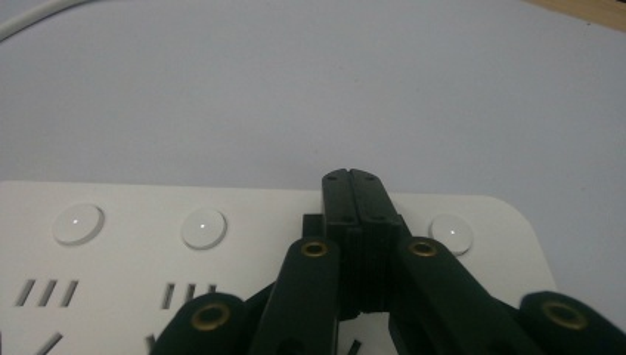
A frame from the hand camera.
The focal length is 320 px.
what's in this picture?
A dark gripper in front of a white panel with round white buttons and dark slots, on a plain pale surface.
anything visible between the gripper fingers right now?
No, the fingers look closed together with nothing visible between them.
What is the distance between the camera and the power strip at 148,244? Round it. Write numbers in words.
Eleven centimetres.
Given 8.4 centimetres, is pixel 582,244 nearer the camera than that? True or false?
False.
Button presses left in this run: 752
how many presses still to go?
752 presses
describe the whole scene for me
A white panel with rounded corners, round white buttons and groups of dark slots lies across the lower part of the view, partly covered by a black gripper with brass-coloured pivots. The surface behind it is plain pale grey. A white cable crosses the top left corner and a light brown edge shows at the top right.
